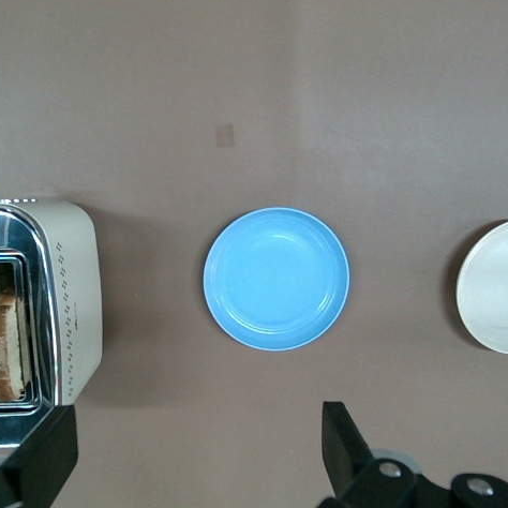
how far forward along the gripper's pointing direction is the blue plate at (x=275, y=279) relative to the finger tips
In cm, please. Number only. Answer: 41.3
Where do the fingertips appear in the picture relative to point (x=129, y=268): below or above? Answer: below
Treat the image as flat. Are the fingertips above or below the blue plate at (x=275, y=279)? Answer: below
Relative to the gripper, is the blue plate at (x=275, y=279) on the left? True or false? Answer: false
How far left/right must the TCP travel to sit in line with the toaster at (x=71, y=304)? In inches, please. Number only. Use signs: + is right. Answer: -6.3
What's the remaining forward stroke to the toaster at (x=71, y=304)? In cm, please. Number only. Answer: 28.0
